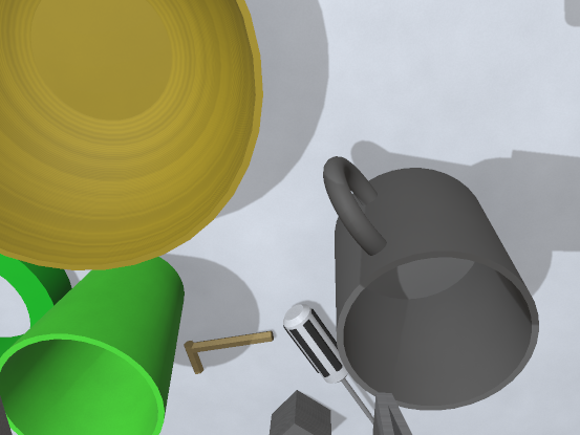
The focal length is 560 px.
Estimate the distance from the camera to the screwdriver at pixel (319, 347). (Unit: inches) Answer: roughly 13.5 inches
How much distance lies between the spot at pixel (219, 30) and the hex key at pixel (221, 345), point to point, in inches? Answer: roughly 7.8 inches
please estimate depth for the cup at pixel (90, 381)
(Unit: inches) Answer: roughly 12.7 inches
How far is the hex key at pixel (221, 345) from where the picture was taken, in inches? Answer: roughly 14.3 inches
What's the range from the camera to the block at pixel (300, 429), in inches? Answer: roughly 14.1 inches
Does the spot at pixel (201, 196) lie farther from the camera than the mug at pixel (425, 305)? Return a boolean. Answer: false
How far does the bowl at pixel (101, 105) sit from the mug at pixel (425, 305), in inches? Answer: roughly 8.4 inches
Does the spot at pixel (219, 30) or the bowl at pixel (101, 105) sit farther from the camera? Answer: the bowl at pixel (101, 105)
